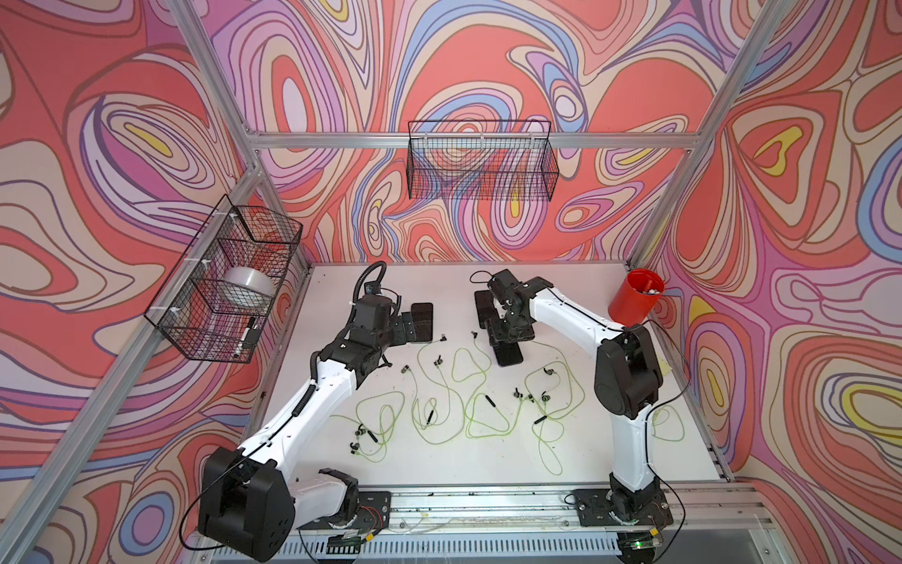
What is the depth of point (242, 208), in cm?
82.4
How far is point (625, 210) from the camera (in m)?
1.112
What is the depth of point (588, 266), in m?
1.255
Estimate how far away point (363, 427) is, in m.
0.864
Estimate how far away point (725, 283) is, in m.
0.843
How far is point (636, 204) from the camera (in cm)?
109.2
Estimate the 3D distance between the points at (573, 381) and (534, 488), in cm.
29.8
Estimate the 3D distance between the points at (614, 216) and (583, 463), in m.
0.759
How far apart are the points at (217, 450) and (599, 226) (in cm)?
114.8
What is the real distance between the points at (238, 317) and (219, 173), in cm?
35.4
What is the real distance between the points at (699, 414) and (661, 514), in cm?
33.2
